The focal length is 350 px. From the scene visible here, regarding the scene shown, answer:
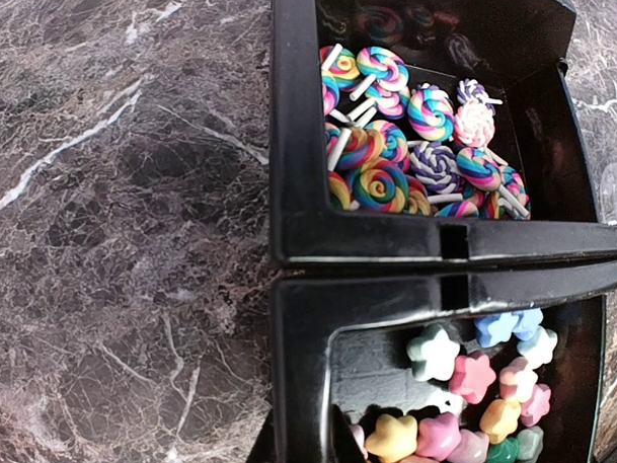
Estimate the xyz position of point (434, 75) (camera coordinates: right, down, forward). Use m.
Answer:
(0.069, -0.084, 0.168)

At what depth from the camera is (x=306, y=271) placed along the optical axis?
58 millimetres

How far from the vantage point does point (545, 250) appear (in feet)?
0.235

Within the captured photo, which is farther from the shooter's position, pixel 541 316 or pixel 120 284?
pixel 120 284

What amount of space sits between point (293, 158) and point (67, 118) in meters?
0.189

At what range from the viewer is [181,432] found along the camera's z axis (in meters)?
0.166

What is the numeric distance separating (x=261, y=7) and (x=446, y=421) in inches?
9.95

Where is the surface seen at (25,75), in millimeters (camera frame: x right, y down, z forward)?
(-192, -108, 166)

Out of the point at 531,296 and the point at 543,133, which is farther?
the point at 543,133

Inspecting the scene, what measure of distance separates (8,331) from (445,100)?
11.11 inches

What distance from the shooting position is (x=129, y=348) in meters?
0.166

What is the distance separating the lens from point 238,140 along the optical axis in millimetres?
184

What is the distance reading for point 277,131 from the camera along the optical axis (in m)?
0.063

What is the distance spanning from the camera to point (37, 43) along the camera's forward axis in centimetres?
16.8

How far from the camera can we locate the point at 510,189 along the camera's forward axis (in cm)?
14.6

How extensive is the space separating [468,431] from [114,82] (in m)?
0.269

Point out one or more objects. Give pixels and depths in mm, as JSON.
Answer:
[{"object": "stars", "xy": [473, 377], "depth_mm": 132}]

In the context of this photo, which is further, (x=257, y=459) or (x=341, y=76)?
(x=341, y=76)
